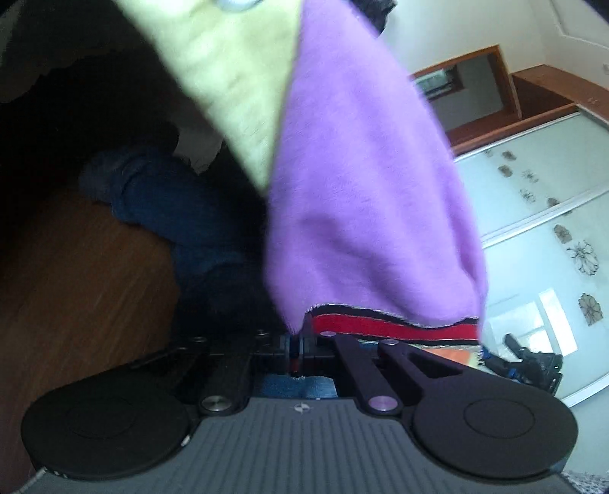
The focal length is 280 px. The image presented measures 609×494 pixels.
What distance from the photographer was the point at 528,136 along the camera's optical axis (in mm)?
1278

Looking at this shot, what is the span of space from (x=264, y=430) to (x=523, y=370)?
0.506 metres

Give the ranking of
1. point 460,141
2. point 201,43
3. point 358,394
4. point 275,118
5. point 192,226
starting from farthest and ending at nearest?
1. point 460,141
2. point 192,226
3. point 275,118
4. point 201,43
5. point 358,394

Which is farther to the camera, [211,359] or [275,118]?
[275,118]

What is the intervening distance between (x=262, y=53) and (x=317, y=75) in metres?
0.027

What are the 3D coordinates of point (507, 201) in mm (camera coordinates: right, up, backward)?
(1013, 268, -1115)

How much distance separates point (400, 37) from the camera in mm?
1862

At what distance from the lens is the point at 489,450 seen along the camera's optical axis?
3.8 centimetres

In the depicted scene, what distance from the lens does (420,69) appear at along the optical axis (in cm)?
206.6

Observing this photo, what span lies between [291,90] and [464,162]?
5.923 ft

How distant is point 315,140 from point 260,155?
1.04 inches

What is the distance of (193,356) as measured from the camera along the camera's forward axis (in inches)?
3.25

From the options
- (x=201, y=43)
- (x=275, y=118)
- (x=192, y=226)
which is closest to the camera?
(x=201, y=43)

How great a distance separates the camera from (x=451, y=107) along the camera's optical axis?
2.670 m

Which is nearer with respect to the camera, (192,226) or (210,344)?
(210,344)

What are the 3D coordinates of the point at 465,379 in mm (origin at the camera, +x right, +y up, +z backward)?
(46, -34, -64)

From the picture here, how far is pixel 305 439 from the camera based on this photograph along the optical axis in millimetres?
49

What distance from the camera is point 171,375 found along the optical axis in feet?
0.227

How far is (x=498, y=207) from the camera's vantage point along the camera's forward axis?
1.135 metres

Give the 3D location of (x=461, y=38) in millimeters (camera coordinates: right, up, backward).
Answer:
(1480, 2026, -1734)

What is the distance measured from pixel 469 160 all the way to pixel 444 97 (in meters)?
1.851

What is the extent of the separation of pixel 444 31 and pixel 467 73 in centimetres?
71.6

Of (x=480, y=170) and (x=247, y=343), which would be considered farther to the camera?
(x=480, y=170)
